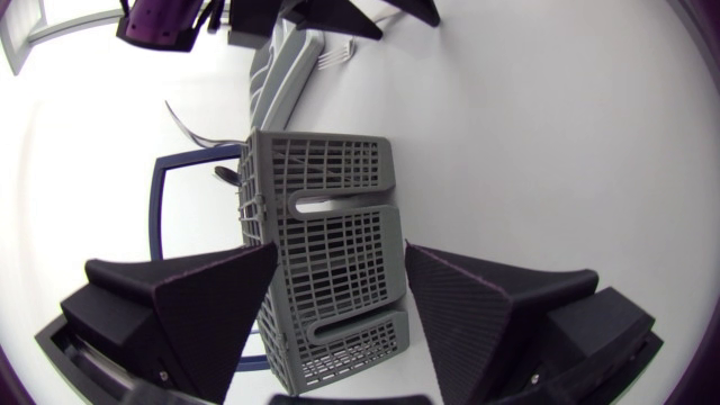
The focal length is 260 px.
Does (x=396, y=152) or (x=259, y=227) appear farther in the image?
(x=396, y=152)

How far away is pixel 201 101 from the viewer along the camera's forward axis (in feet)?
2.59

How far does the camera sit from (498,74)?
0.424ft

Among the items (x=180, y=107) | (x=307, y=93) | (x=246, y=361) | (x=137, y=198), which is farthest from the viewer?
(x=180, y=107)

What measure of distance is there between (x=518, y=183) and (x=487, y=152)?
0.095 ft

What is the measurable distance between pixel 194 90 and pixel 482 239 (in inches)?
39.54

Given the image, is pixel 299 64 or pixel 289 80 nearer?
pixel 299 64

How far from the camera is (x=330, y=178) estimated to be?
0.652ft

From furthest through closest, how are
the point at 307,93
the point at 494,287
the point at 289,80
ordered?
1. the point at 307,93
2. the point at 289,80
3. the point at 494,287

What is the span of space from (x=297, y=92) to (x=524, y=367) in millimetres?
443

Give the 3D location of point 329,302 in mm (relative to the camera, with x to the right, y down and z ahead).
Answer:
(-16, 90, 179)

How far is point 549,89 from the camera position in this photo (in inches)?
4.00

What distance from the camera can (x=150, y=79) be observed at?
702 millimetres

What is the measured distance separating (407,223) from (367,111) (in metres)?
0.12

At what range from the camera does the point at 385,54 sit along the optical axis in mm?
224

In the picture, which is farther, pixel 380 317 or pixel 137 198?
pixel 137 198

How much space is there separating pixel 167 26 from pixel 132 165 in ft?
2.59

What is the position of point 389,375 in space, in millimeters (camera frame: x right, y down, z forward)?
(47, 224, 235)

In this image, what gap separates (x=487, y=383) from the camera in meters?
0.04

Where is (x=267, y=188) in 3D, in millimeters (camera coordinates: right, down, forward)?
(-56, 3, 167)

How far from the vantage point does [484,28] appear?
0.429ft

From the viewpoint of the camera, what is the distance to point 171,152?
0.69 m

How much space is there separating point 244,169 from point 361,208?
0.11 metres
